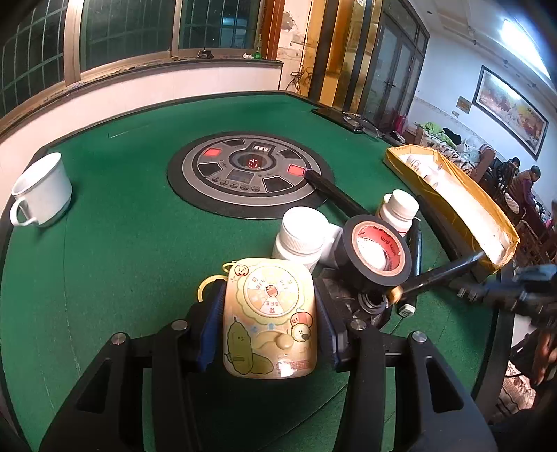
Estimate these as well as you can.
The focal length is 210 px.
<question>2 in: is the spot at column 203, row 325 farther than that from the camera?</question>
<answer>Yes.</answer>
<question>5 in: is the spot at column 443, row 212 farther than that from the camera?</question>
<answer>Yes.</answer>
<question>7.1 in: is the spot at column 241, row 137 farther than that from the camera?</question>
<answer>Yes.</answer>
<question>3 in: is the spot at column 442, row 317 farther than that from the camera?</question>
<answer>Yes.</answer>
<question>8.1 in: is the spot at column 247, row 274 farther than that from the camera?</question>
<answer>No.</answer>
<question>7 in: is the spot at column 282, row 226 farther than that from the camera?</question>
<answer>No.</answer>
